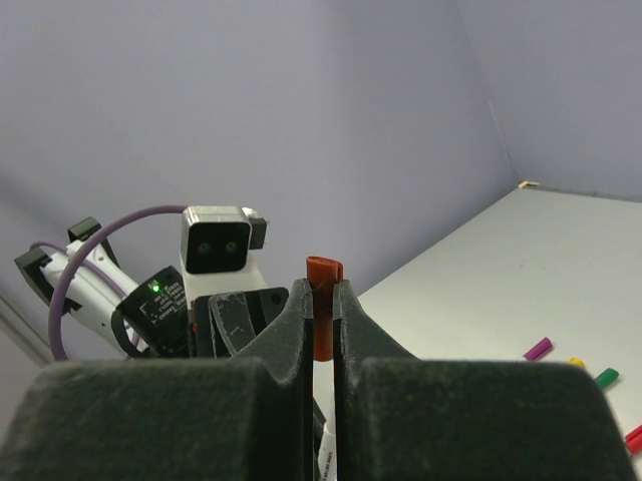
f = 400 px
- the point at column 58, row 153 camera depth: 0.648 m.
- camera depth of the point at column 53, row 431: 0.031 m.
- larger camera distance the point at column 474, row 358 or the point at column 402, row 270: The point at column 402, row 270.
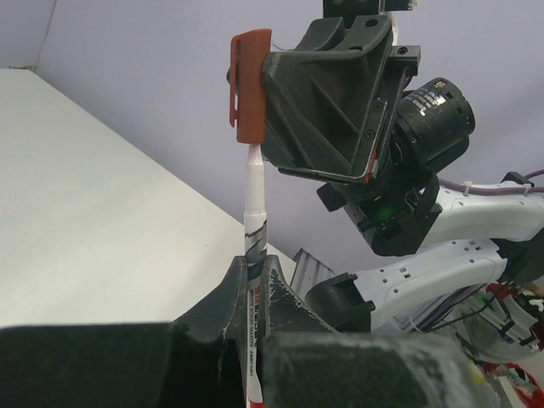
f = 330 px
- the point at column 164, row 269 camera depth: 0.482 m.
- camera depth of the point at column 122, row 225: 0.504 m.
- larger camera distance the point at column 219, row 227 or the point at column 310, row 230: The point at column 310, row 230.
